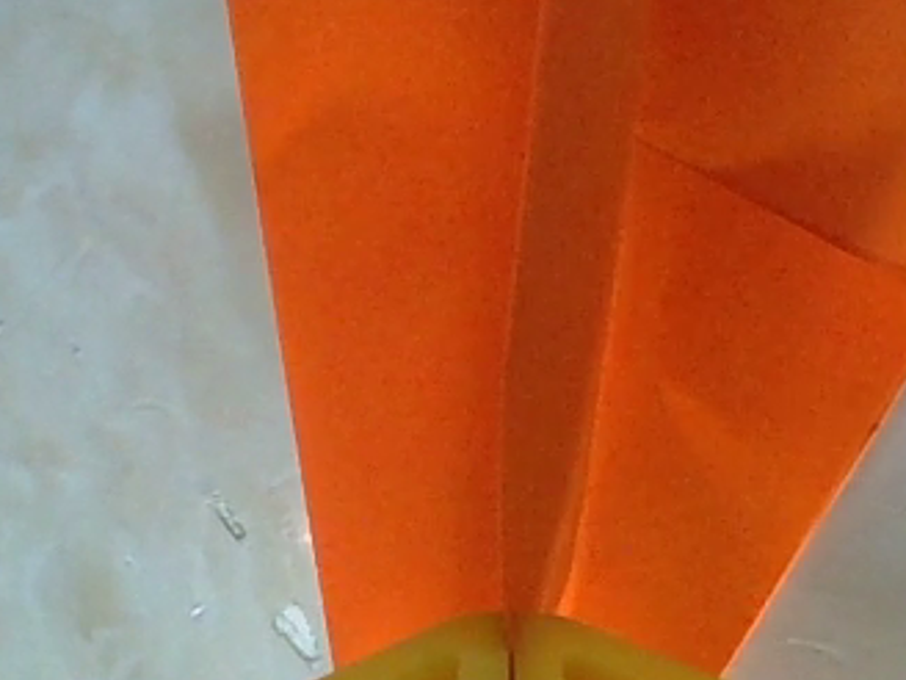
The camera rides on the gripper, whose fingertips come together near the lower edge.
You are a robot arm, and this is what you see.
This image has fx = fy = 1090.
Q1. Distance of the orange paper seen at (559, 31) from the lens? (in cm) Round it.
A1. 10

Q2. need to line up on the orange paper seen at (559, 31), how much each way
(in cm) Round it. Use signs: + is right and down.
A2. (+0, -5)

